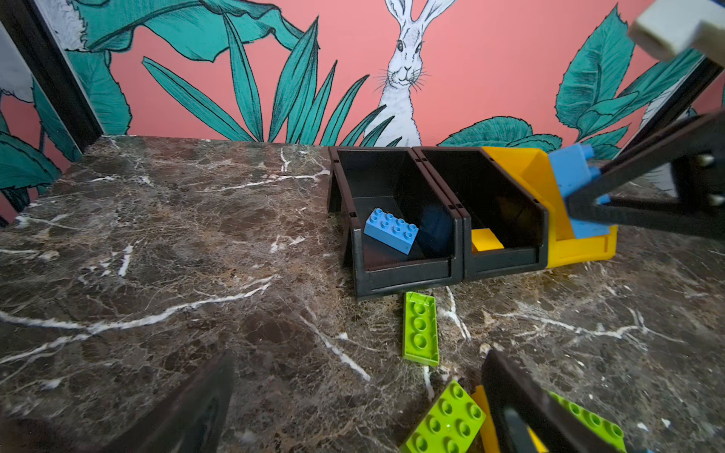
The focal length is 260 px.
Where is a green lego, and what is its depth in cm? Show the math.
Location: (419, 329)
Endpoints: (421, 293), (421, 362)
Apparent size = 362 - 293 = 69 px
Physical size: about 6.7 cm
Depth = focal length * physical size / apparent size = 260 * 6.7 / 69 = 25.2 cm
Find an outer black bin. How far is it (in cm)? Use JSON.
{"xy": [381, 178], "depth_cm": 37.7}
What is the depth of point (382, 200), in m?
0.395
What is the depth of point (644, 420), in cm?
23.1
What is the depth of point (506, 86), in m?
0.521
